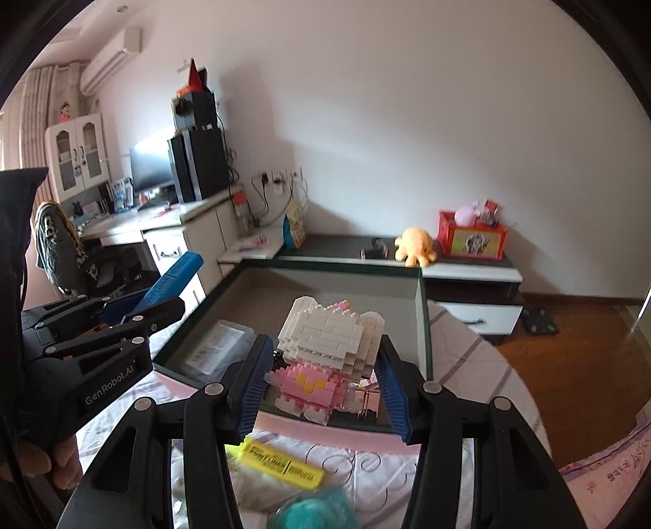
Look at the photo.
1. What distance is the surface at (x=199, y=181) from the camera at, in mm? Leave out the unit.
1023
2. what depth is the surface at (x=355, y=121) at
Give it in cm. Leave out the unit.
102.3
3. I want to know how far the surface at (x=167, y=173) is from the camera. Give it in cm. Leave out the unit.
120.6
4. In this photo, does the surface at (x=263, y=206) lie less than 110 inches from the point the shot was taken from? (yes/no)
yes
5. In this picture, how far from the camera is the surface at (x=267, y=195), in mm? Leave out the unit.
1301
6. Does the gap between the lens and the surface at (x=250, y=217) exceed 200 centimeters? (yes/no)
no
